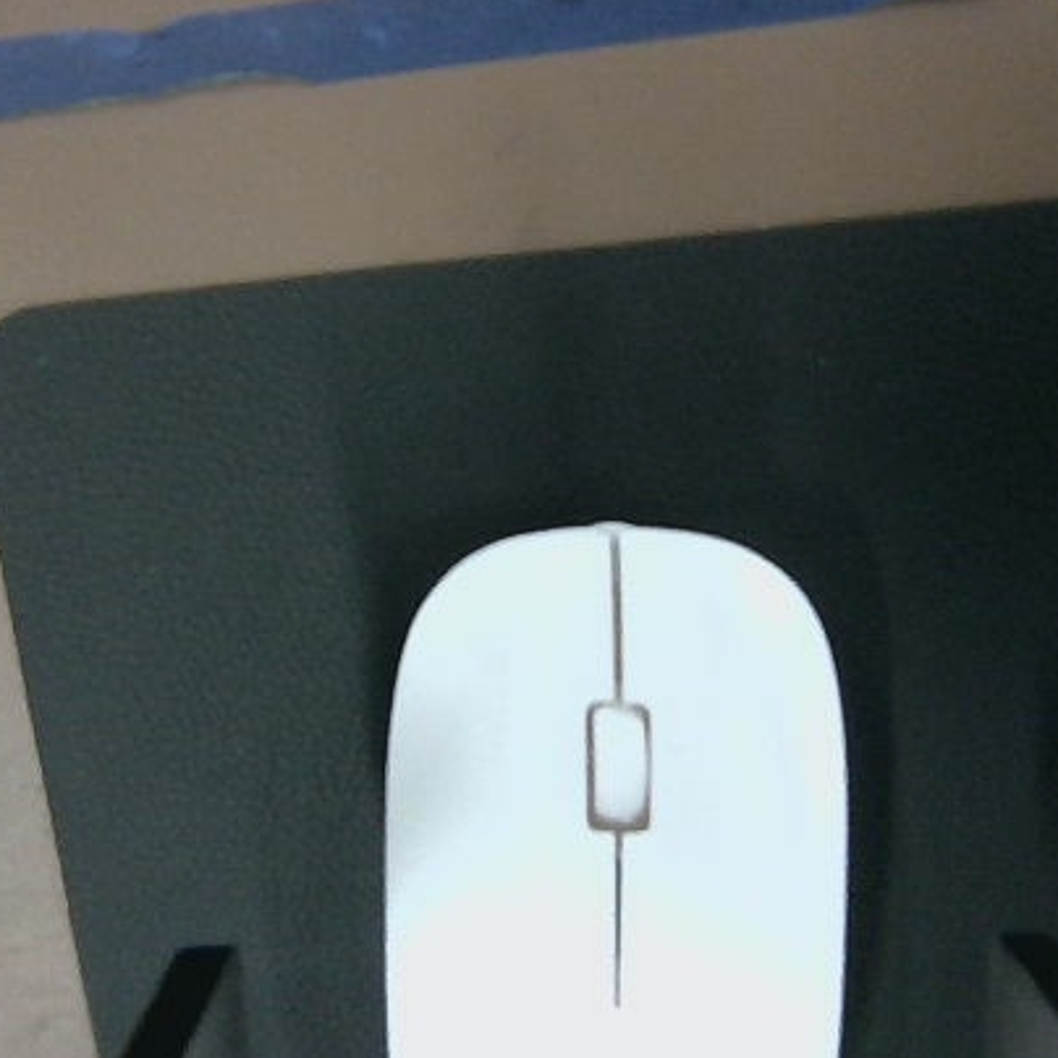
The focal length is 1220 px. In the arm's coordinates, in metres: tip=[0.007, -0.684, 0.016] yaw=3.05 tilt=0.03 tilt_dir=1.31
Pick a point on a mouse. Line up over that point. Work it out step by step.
Mouse: pixel (619, 802)
Spot straight below the gripper: (605, 967)
Offset right in the picture: about 0.002 m
Offset up in the picture: about 0.024 m
Picture right, in the arm's axes = (cos(yaw), sin(yaw)) = (cos(3.05), sin(3.05)) = (-0.996, 0.091)
Picture up, in the arm's axes = (-sin(yaw), cos(yaw)) = (-0.091, -0.996)
Move = offset right * picture right + offset up * picture up = 0.002 * (-0.996, 0.091) + 0.024 * (-0.091, -0.996) = (-0.004, -0.024) m
Goal = tip + move = (0.007, -0.684) + (-0.004, -0.024) = (0.003, -0.708) m
Length of the move = sqrt((-0.004)^2 + (-0.024)^2) = 0.024 m
Lined up to begin with (within 0.02 m)? 0.024 >= 0.02, so no
